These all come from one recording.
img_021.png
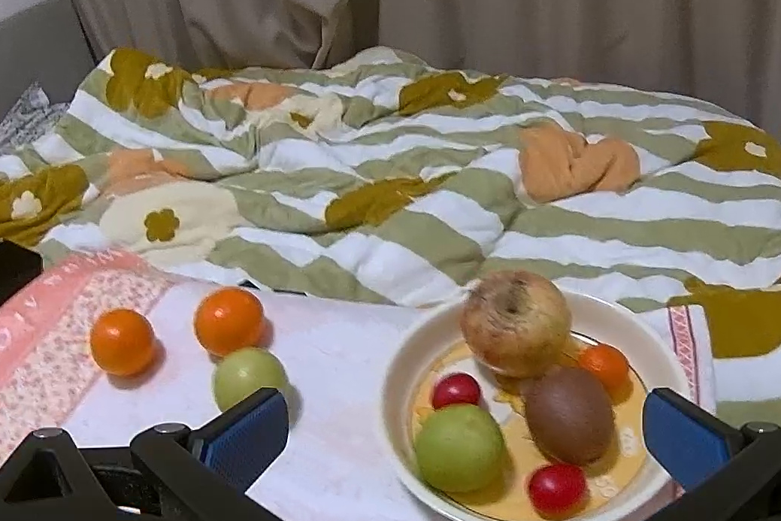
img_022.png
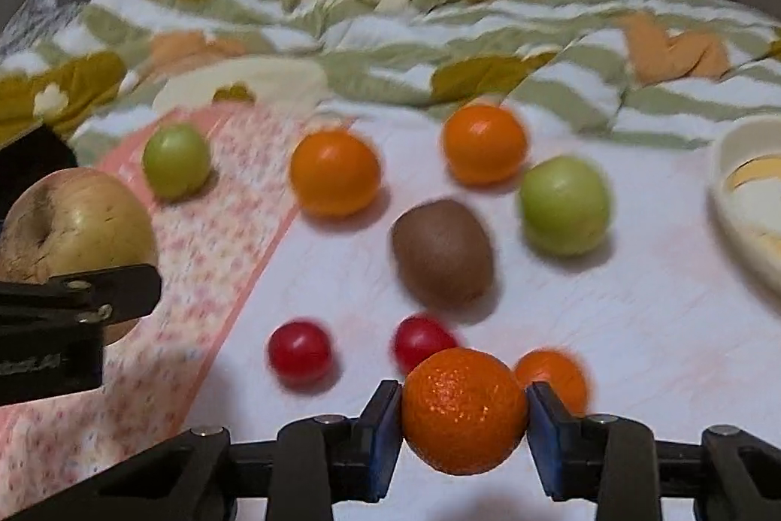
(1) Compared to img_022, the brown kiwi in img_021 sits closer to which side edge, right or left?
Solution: right
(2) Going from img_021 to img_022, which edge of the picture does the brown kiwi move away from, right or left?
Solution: right
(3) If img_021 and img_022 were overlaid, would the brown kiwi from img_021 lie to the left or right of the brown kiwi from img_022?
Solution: right
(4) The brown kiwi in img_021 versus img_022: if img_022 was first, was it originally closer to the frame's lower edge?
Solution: no
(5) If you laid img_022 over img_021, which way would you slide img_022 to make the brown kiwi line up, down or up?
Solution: down
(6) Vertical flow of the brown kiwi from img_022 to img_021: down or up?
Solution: down
